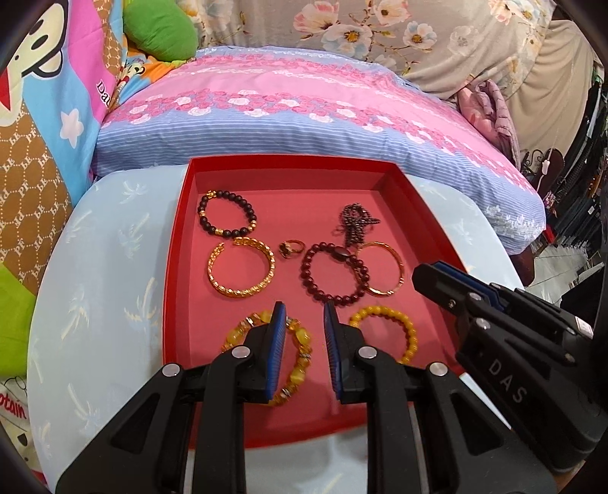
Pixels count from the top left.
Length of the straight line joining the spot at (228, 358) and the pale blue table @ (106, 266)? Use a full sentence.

Going straight from the spot at (228, 358) to the pale blue table @ (106, 266) covers 19.5 cm.

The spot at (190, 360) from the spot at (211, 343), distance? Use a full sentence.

The distance separating the spot at (190, 360) and the spot at (211, 343) is roughly 2.2 cm.

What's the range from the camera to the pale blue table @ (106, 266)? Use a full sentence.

Seen from the camera, the pale blue table @ (106, 266) lies at a depth of 16.9 cm.

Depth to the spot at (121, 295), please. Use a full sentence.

The image puts the spot at (121, 295) at a depth of 15.9 cm.

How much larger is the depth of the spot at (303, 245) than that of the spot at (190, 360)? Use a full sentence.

Seen from the camera, the spot at (303, 245) lies further off than the spot at (190, 360) by about 7.9 cm.

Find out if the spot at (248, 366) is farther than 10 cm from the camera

no

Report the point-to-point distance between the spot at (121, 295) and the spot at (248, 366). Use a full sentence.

The distance from the spot at (121, 295) to the spot at (248, 366) is 16.7 cm.

